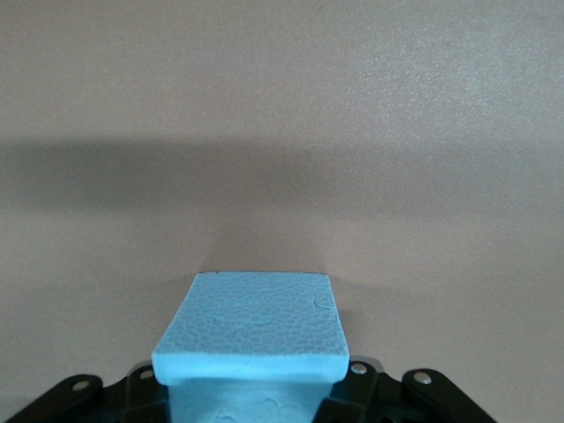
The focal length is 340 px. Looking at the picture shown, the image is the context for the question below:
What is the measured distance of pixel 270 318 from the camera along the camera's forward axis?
114mm

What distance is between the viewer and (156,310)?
16.1 centimetres

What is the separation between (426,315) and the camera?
0.161 meters

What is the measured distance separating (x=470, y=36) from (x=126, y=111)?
140 millimetres

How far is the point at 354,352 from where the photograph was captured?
0.166 m

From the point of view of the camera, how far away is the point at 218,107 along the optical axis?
0.452 ft

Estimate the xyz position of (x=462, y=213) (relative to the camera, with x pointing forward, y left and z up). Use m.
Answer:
(0.149, -0.078, 0.000)

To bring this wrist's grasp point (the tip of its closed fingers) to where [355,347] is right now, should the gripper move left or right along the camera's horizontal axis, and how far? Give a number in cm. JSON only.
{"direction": "right", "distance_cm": 4.6}

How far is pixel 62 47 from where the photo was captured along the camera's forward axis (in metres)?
0.133

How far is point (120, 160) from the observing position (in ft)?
0.470

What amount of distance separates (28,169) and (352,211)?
0.141 metres

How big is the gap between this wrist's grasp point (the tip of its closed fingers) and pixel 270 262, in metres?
0.039

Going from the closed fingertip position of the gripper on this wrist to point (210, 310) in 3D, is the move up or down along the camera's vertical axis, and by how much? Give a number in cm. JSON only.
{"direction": "up", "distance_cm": 2.6}

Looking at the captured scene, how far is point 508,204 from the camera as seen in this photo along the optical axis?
0.485 feet

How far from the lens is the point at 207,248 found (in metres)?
0.153

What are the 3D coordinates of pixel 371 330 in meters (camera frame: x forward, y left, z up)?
(0.163, -0.042, -0.056)

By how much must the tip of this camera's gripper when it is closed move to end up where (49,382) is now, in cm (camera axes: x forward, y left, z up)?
(0.7, 10.8, -2.6)

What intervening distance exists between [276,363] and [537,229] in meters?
0.132

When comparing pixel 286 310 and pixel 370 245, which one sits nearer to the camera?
pixel 286 310

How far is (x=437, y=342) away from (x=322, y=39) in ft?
0.482

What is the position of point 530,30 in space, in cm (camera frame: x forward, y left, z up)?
(13.1, -9.6, 7.1)

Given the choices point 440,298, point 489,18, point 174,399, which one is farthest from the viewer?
point 440,298

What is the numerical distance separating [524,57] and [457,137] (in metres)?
0.038

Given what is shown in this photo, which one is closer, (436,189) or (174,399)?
(174,399)

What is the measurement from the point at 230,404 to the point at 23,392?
0.143 meters

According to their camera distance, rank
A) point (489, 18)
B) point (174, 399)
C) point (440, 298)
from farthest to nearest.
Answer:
point (440, 298) → point (489, 18) → point (174, 399)
